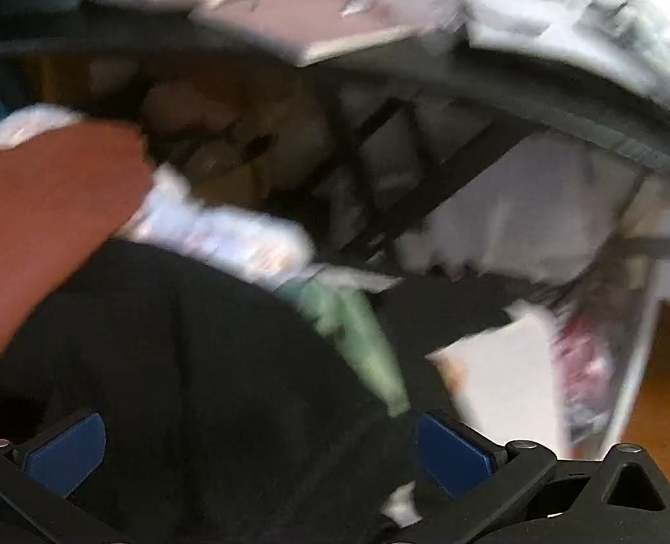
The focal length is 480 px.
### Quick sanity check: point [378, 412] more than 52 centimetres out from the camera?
nope

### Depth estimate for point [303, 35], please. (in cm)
Point [303, 35] appears at a camera distance of 42.0 centimetres.

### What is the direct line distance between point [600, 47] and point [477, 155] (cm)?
The distance separating point [600, 47] and point [477, 155] is roughly 21.2 centimetres.

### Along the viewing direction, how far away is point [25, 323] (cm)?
The range from the camera to point [25, 323] is 28.9 centimetres.

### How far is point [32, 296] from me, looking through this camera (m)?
From the lens, point [32, 296] is about 0.310 metres away.

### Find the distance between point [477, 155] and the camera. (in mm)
The z-distance from the camera to point [477, 155] is 535 millimetres.

